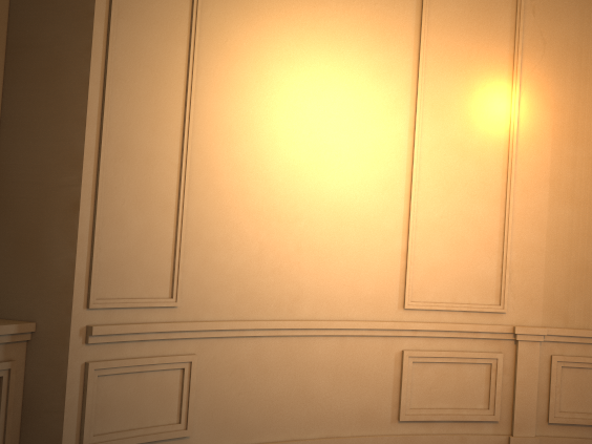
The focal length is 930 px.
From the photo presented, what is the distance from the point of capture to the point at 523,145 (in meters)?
6.05

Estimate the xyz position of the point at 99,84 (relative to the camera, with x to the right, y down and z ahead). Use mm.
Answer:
(-964, -682, 4753)

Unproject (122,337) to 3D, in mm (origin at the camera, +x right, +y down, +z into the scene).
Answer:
(-875, 587, 4904)

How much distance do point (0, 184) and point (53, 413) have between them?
46.4 inches

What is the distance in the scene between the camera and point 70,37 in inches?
188

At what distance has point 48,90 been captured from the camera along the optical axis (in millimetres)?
4817

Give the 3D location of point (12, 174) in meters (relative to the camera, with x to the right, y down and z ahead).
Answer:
(-1.42, -0.24, 4.90)

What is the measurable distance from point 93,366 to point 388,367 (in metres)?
1.93

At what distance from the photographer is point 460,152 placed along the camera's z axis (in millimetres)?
5994

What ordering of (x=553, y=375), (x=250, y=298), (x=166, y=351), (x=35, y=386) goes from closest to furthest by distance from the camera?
(x=35, y=386) < (x=166, y=351) < (x=250, y=298) < (x=553, y=375)

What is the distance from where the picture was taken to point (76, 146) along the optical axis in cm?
473

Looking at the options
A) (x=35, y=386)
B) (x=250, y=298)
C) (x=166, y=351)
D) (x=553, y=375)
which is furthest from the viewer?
(x=553, y=375)

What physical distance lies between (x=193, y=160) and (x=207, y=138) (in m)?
0.15

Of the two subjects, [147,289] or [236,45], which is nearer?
[147,289]

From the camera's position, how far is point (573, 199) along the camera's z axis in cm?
603

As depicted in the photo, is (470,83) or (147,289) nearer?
(147,289)

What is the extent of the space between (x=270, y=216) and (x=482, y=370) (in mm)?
1756

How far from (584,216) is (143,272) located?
2902 millimetres

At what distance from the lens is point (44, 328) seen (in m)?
4.76

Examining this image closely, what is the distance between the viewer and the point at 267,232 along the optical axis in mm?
5517

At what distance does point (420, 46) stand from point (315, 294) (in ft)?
5.64

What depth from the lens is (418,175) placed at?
5910mm

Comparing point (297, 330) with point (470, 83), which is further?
point (470, 83)
